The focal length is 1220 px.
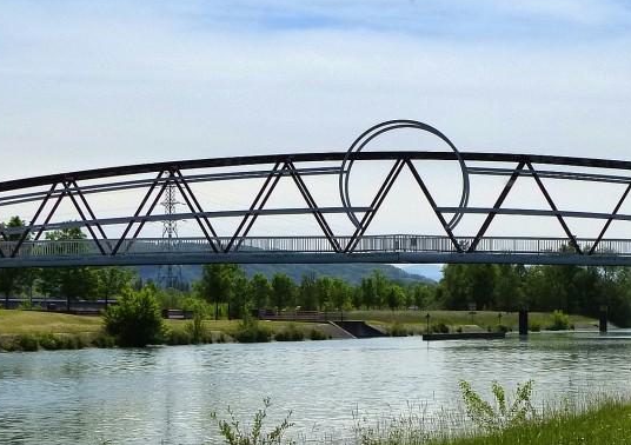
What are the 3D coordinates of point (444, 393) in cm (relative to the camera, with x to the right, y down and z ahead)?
(514, 684, 4849)

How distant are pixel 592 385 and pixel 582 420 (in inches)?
919

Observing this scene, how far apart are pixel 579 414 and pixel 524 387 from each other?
1.49 meters

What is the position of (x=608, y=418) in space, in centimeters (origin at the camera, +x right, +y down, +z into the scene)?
(619, 416, 2550)

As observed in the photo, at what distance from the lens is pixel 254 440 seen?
75.5 ft

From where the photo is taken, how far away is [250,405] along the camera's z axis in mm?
45100

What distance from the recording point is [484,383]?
53.9 metres

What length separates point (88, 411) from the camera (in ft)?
144

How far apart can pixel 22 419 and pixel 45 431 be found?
176 inches

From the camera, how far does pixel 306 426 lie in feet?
117

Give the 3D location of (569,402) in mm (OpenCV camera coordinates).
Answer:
(6498, 4614, 30931)

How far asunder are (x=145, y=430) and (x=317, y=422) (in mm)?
5083

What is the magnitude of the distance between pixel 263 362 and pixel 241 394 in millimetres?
28941

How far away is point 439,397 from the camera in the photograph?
46.4 metres

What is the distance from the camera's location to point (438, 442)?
25035mm

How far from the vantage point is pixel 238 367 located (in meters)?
72.0

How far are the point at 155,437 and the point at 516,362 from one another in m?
44.1

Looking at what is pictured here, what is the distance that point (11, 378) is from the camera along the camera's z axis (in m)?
63.6
